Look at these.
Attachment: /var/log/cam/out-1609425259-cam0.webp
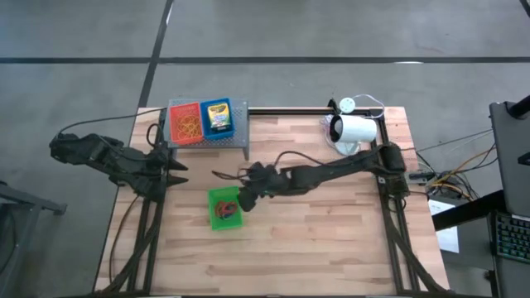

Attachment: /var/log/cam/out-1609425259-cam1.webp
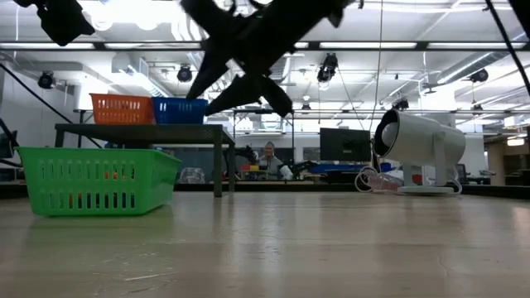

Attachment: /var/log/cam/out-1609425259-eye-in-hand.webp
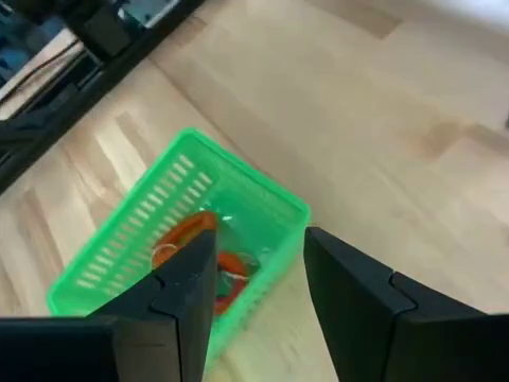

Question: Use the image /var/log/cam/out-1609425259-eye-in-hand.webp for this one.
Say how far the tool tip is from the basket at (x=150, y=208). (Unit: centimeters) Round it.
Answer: roughly 16 centimetres

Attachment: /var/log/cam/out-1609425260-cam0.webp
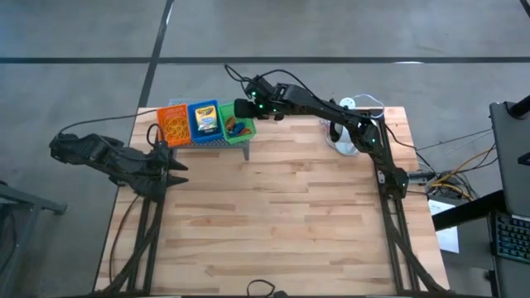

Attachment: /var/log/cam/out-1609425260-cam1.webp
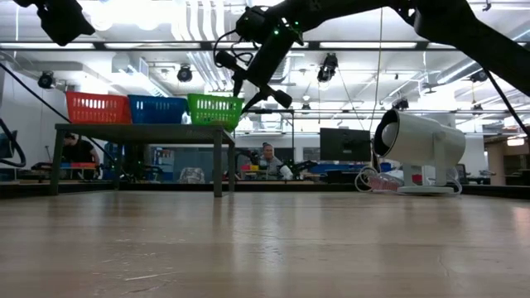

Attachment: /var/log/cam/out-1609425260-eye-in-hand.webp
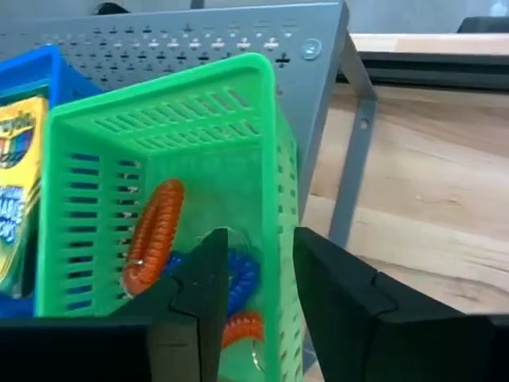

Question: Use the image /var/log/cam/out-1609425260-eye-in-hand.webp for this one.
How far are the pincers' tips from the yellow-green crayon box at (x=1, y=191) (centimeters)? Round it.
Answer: roughly 15 centimetres

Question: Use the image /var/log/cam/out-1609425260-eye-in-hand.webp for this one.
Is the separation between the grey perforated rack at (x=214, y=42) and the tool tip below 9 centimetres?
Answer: no

